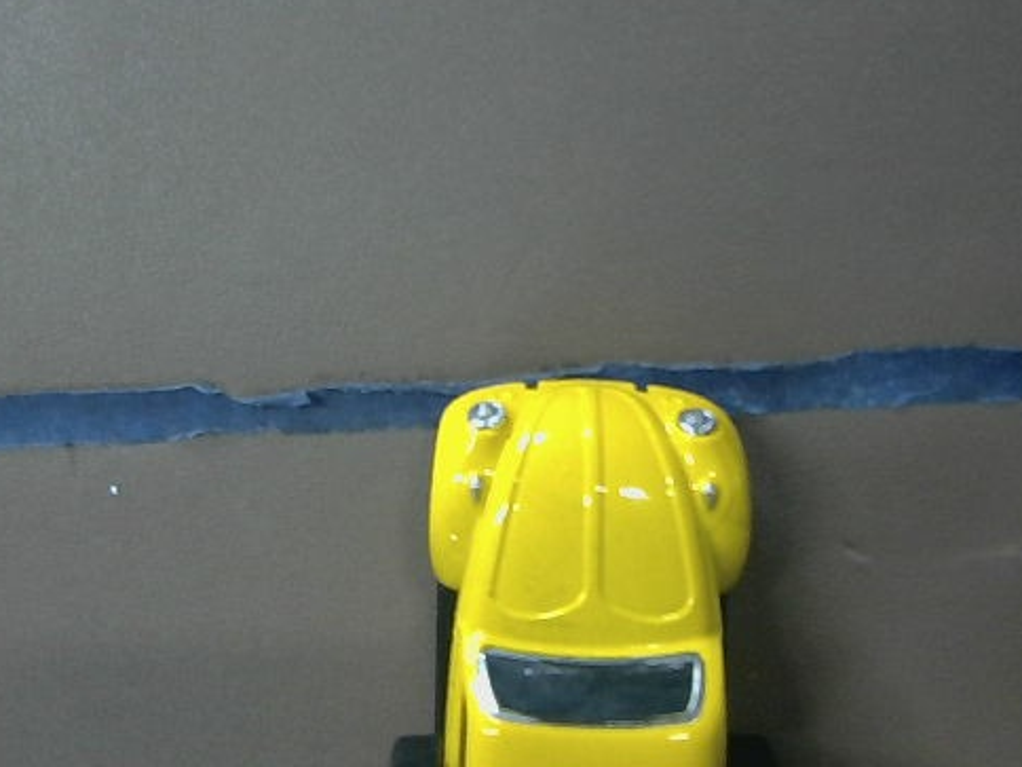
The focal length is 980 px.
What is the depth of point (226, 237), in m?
0.165
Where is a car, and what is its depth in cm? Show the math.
Pixel: (590, 508)
Opposite edges: (433, 572), (740, 572)
Size in pixels = 740 − 433 = 307 px
Real size ≈ 4.2 cm
Depth = focal length × real size ÷ size in pixels = 980 × 4.2 ÷ 307 = 13.4 cm
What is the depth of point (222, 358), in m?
0.165
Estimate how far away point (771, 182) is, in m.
0.161
